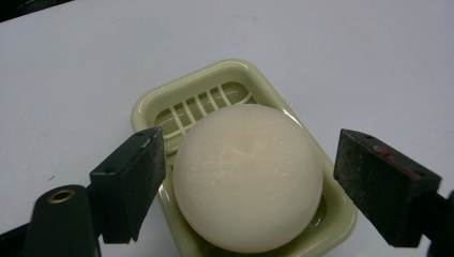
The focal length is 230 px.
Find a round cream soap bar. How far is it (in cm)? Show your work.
Pixel: (247, 180)
Edges: (173, 178), (321, 178)
Apparent size = 321 - 173 = 148 px
Physical size: about 6.3 cm
Distance = focal length * physical size / apparent size = 230 * 6.3 / 148 = 9.8 cm
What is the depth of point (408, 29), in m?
0.207
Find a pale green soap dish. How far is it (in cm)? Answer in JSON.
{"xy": [229, 82], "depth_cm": 15.7}
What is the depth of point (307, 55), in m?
0.196
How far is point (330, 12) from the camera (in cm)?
22.1
